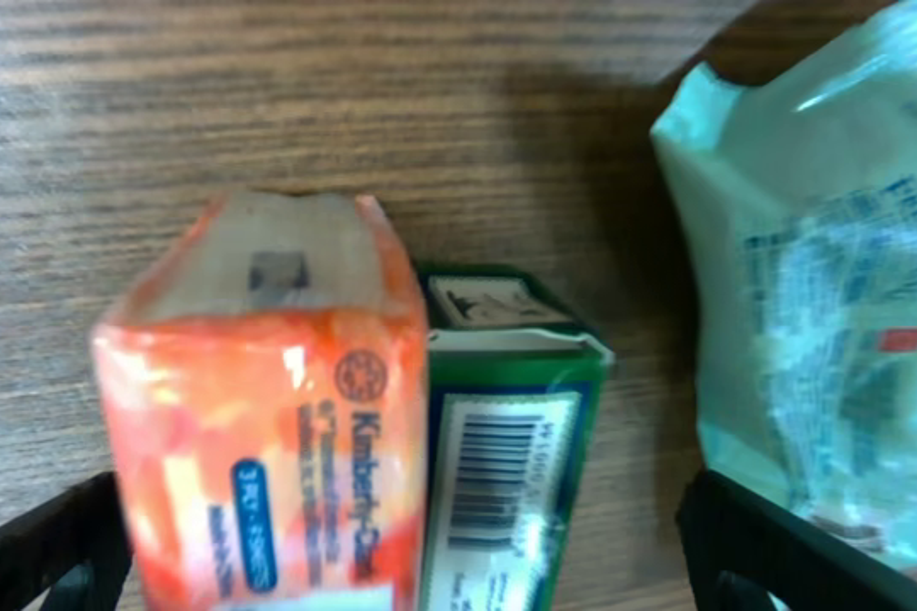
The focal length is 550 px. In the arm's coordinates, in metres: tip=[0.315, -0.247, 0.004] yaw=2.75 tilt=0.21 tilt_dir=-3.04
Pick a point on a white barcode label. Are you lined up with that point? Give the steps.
White barcode label: pixel (505, 435)
Going straight down, the gripper lands at: (405, 502)
Offset right in the image ≈ 0.009 m
Offset up in the image ≈ 0.025 m
Image right, in the arm's axes = (cos(yaw), sin(yaw)) = (cos(2.75), sin(2.75)) = (-0.924, 0.382)
Image up, in the arm's axes = (-sin(yaw), cos(yaw)) = (-0.382, -0.924)
Move = offset right × image right + offset up × image up = 0.009 × (-0.924, 0.382) + 0.025 × (-0.382, -0.924) = (-0.018, -0.020) m
New position = tip + move = (0.315, -0.247) + (-0.018, -0.020) = (0.297, -0.267) m
Length of the move = √((-0.018)² + (-0.020)²) = 0.027 m
Lined up (within 0.02 m)? 0.027 ≥ 0.02, so no
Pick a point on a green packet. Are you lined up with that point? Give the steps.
Green packet: pixel (520, 362)
Going straight down, the gripper lands at: (405, 502)
Offset right in the image ≈ 0.010 m
Offset up in the image ≈ 0.036 m
Image right, in the arm's axes = (cos(yaw), sin(yaw)) = (cos(2.75), sin(2.75)) = (-0.924, 0.382)
Image up, in the arm's axes = (-sin(yaw), cos(yaw)) = (-0.382, -0.924)
Move = offset right × image right + offset up × image up = 0.010 × (-0.924, 0.382) + 0.036 × (-0.382, -0.924) = (-0.023, -0.029) m
New position = tip + move = (0.315, -0.247) + (-0.023, -0.029) = (0.292, -0.276) m
Length of the move = √((-0.023)² + (-0.029)²) = 0.037 m
Lined up (within 0.02 m)? 0.037 ≥ 0.02, so no
